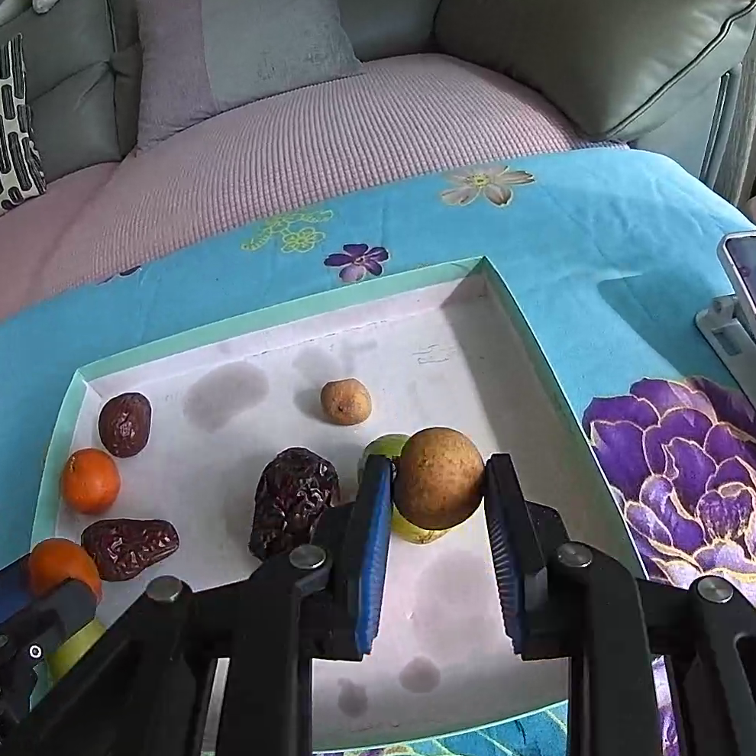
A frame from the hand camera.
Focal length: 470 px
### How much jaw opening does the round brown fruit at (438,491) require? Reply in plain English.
Best guess: 2.1cm.

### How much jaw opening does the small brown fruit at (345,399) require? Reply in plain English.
Best guess: 2.6cm.

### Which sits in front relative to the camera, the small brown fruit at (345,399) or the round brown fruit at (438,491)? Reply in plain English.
Looks like the round brown fruit.

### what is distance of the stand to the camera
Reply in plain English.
22.8cm.

